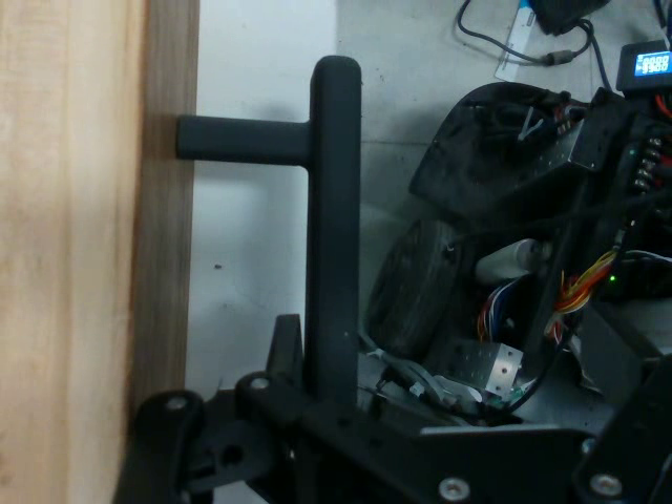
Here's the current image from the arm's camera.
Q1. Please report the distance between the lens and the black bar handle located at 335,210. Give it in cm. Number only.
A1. 16.7

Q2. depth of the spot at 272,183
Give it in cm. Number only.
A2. 25.5

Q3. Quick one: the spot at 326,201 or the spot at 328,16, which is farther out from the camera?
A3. spot at 328,16

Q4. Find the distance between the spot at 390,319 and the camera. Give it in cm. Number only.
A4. 64.3

